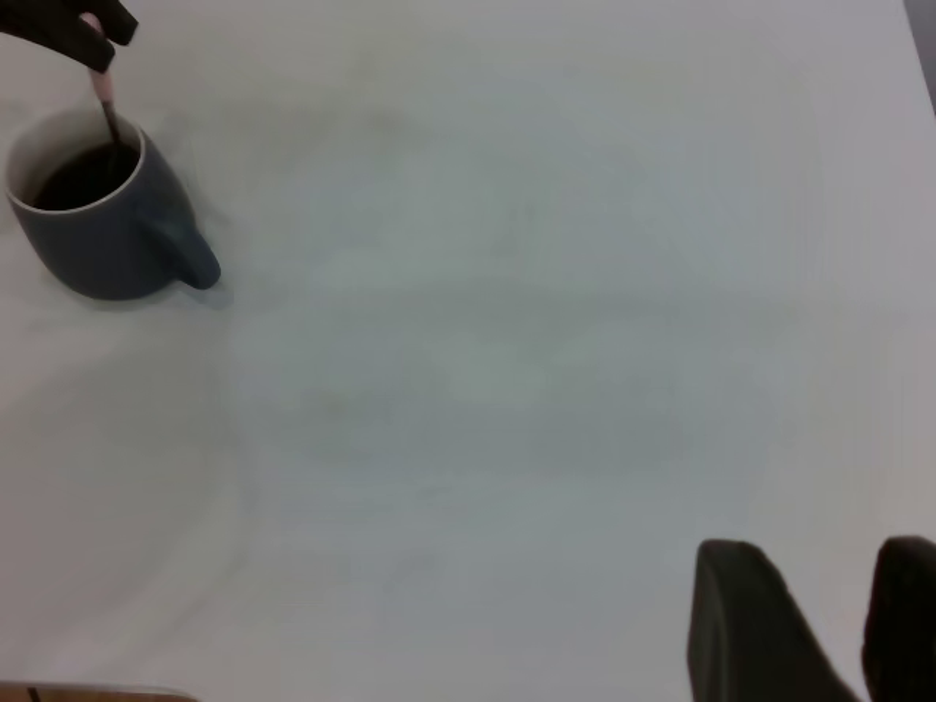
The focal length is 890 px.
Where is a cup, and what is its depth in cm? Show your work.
Position in the image: (119, 247)
Endpoints: (34, 248), (176, 177)
Span in the image = √((176 - 34)² + (248 - 177)²) = 159 px
Physical span ≈ 9.1 cm
Depth = focal length × physical span / span in the image = 890 × 9.1 / 159 = 50.9 cm
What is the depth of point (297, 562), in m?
0.486
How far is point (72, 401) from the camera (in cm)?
53.6
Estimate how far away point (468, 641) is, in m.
0.465
